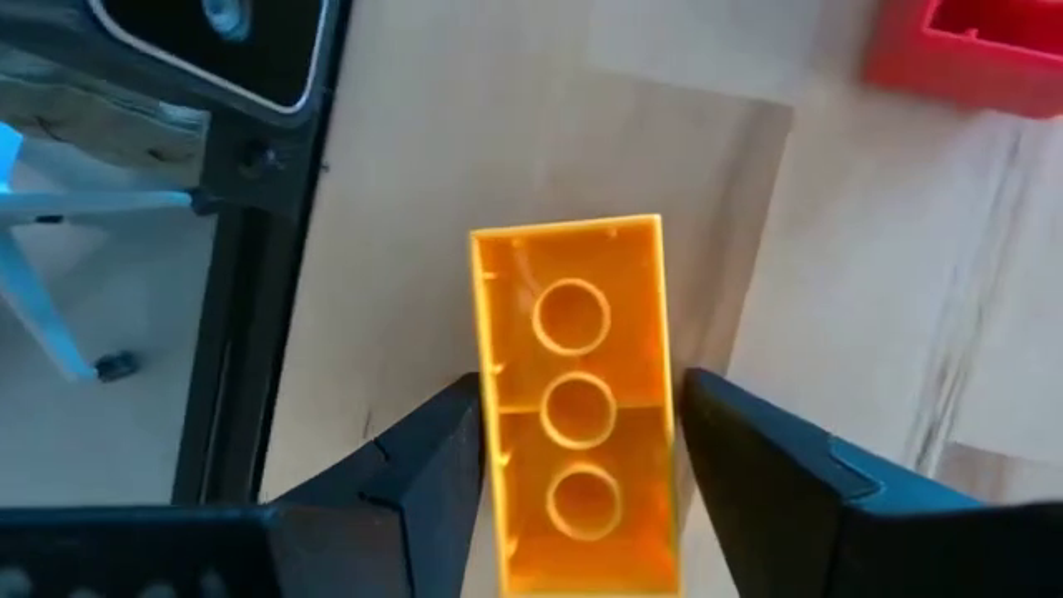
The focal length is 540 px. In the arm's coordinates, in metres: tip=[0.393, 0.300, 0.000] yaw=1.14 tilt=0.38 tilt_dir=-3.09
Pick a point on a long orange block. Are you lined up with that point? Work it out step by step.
Long orange block: pixel (570, 274)
Spot straight below the gripper: (592, 393)
Error right in the image ≈ -0.002 m
Error up in the image ≈ 0.023 m
Image right, in the arm's axes = (cos(yaw), sin(yaw)) = (cos(1.14), sin(1.14)) = (0.418, 0.909)
Image up, in the arm's axes = (-sin(yaw), cos(yaw)) = (-0.909, 0.418)
Move = error right * image right + error up * image up = -0.002 * (0.418, 0.909) + 0.023 * (-0.909, 0.418) = (-0.022, 0.008) m
Target = tip + move = (0.393, 0.300) + (-0.022, 0.008) = (0.371, 0.308) m
Distance to move = sqrt((-0.022)^2 + 0.008^2) = 0.023 m
Lined up (within 0.02 m)? 0.023 >= 0.02, so no
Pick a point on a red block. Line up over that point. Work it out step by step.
Red block: pixel (960, 50)
Spot straight below the gripper: (592, 393)
Error right in the image ≈ 0.060 m
Error up in the image ≈ 0.059 m
Image right, in the arm's axes = (cos(yaw), sin(yaw)) = (cos(1.14), sin(1.14)) = (0.418, 0.909)
Image up, in the arm's axes = (-sin(yaw), cos(yaw)) = (-0.909, 0.418)
Move = error right * image right + error up * image up = 0.060 * (0.418, 0.909) + 0.059 * (-0.909, 0.418) = (-0.029, 0.079) m
Target = tip + move = (0.393, 0.300) + (-0.029, 0.079) = (0.364, 0.379) m
Distance to move = sqrt((-0.029)^2 + 0.079^2) = 0.084 m
Lined up to begin with (within 0.02 m)? 0.084 >= 0.02, so no
